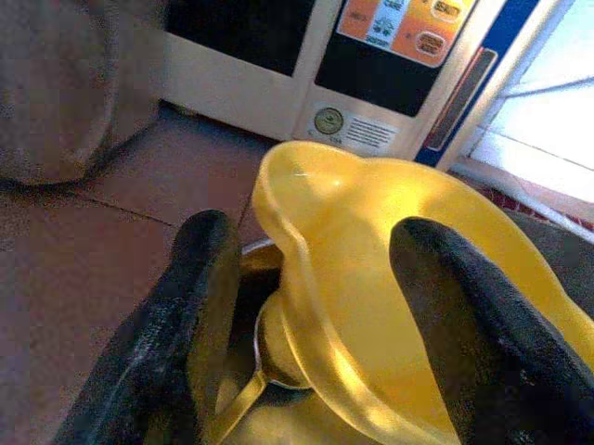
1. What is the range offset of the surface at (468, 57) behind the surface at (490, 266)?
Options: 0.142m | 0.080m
0.142m
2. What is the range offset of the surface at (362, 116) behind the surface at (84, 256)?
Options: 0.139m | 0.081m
0.081m
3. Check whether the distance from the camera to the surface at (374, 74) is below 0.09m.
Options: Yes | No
No
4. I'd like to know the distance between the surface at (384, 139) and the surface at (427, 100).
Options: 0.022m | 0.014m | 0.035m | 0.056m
0.035m
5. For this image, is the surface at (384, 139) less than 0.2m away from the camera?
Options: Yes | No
No
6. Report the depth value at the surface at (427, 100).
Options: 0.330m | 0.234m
0.234m
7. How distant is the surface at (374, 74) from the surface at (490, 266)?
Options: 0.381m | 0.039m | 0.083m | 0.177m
0.177m
